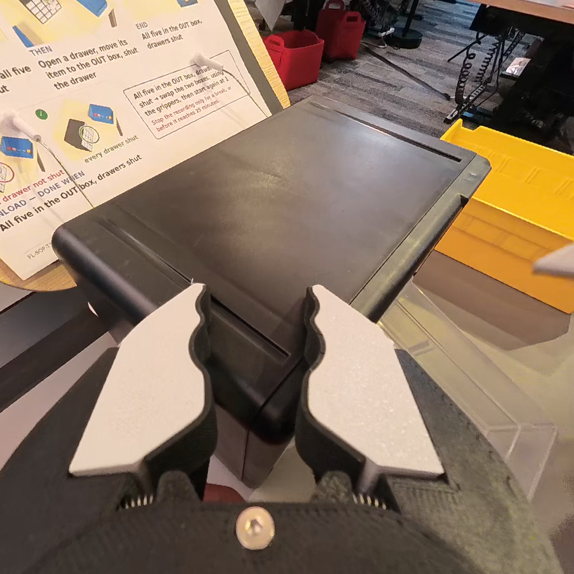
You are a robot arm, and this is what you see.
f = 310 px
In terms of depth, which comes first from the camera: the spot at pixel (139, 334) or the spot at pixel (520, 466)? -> The spot at pixel (139, 334)
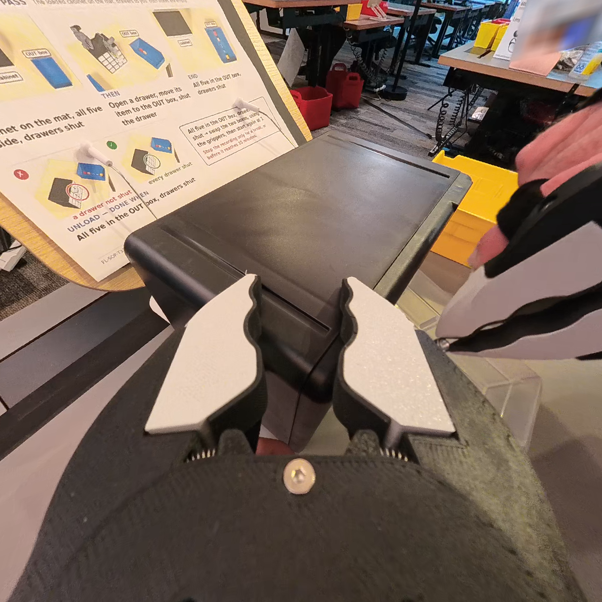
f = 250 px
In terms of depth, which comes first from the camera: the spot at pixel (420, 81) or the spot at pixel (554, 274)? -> The spot at pixel (554, 274)
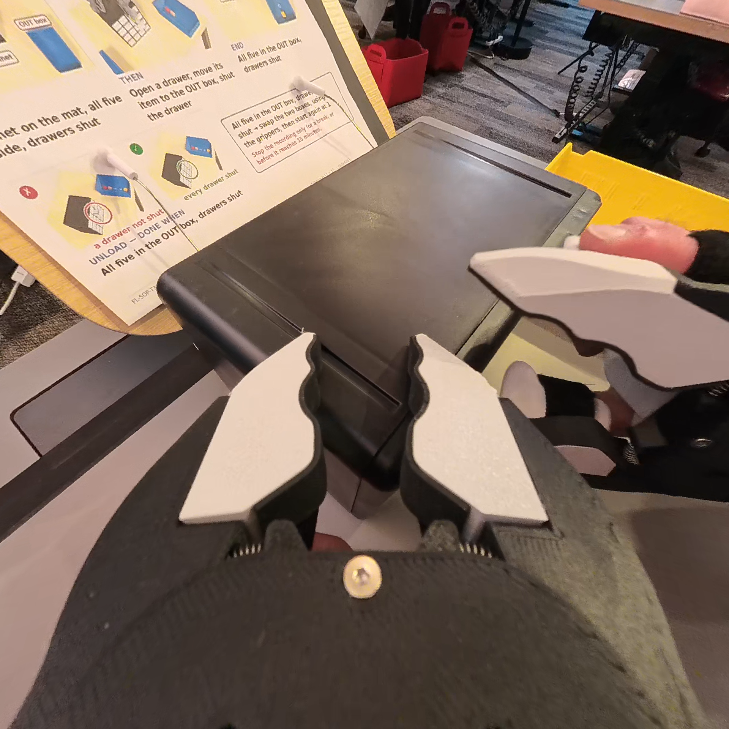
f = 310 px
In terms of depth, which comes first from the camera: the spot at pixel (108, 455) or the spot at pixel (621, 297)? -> The spot at pixel (621, 297)
